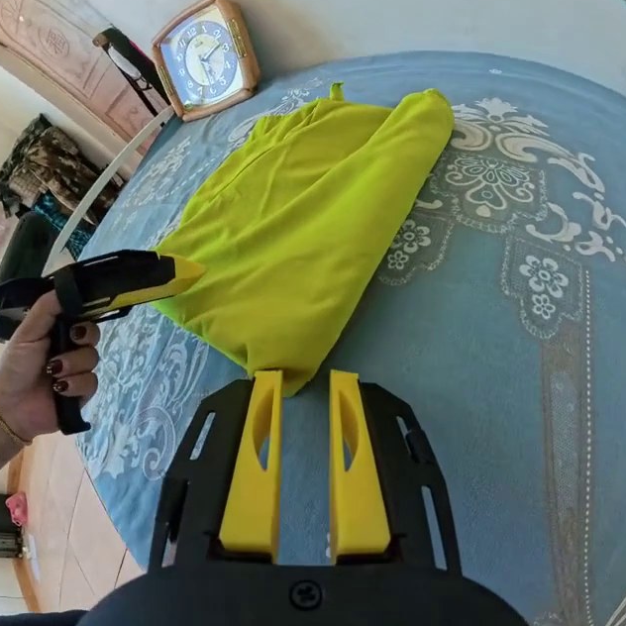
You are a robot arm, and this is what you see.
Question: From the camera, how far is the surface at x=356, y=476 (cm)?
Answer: 6.6

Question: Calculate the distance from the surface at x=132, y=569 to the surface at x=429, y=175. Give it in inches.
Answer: 68.6

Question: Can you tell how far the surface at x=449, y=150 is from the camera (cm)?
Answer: 26.6

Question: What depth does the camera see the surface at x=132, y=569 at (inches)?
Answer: 30.3

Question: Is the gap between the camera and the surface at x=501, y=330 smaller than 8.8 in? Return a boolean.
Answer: True

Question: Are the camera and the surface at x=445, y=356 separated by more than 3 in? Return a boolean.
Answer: True

